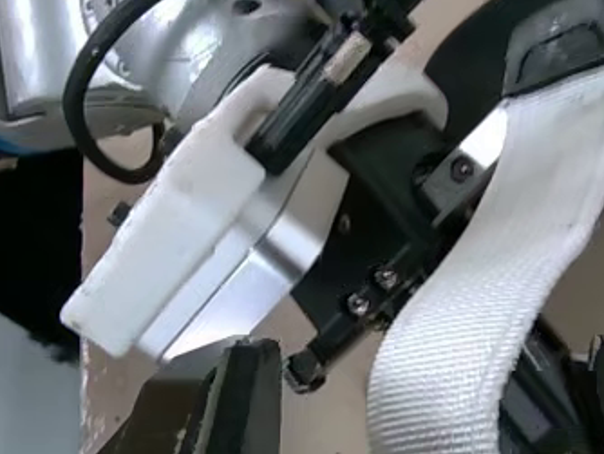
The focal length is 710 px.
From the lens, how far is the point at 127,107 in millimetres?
240

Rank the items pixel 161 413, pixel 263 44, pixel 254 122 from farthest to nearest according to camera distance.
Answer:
pixel 263 44, pixel 254 122, pixel 161 413

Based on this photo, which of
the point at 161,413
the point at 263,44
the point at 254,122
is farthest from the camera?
the point at 263,44

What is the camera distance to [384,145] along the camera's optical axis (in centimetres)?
16.2

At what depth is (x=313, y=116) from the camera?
113 millimetres

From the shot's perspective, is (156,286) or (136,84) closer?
(156,286)

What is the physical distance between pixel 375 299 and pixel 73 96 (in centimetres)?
10.3

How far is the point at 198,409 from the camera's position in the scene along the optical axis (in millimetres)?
74

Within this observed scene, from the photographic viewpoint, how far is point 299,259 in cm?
11.8

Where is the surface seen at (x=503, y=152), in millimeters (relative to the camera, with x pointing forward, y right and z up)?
(130, 37, 14)

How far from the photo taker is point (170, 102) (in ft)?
0.656

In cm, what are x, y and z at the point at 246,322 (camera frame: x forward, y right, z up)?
(12.7, -1.0, -1.7)

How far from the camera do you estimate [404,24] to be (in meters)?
0.117

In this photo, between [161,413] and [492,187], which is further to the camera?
[492,187]

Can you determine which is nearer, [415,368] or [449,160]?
[415,368]

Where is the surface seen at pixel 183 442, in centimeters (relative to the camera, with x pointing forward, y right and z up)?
(6.9, -1.1, -2.1)

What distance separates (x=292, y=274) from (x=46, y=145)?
0.180 metres

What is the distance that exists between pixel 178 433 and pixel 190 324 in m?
0.054

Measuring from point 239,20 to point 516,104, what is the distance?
82mm

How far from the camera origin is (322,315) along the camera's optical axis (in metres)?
0.166

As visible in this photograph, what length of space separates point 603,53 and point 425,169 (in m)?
0.047

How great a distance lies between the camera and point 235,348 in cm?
9.1
